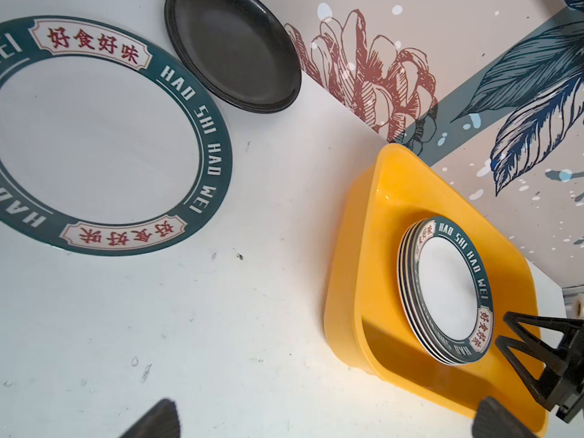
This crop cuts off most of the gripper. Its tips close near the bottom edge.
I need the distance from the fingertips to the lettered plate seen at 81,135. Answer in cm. 26.3 cm
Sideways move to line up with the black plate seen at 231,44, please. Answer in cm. Left 9.8 cm
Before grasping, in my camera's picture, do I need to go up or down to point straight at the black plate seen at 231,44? Up
